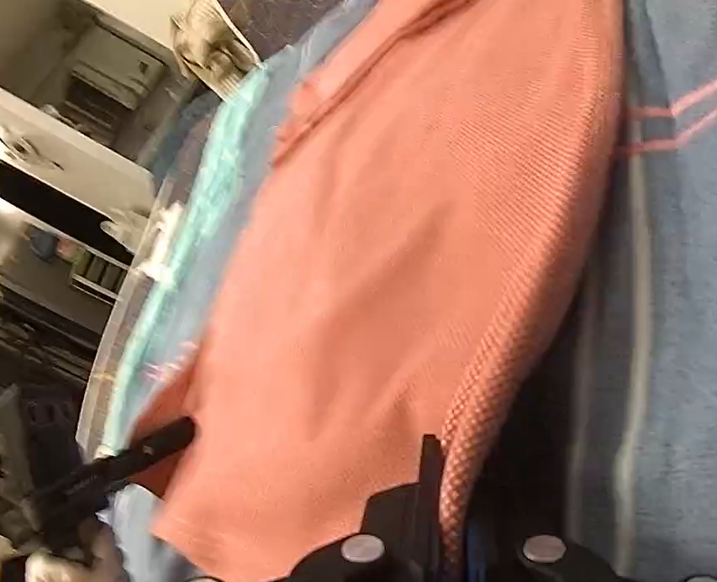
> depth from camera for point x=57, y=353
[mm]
Roughly 4700 mm from the viewpoint.
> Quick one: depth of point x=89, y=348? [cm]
The depth is 458.1 cm.
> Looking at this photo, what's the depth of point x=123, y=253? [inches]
I'd say 165.4 in.
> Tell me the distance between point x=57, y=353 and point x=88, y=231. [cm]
~158.4 cm
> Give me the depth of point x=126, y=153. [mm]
3616 mm.
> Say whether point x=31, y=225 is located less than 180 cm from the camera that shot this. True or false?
false
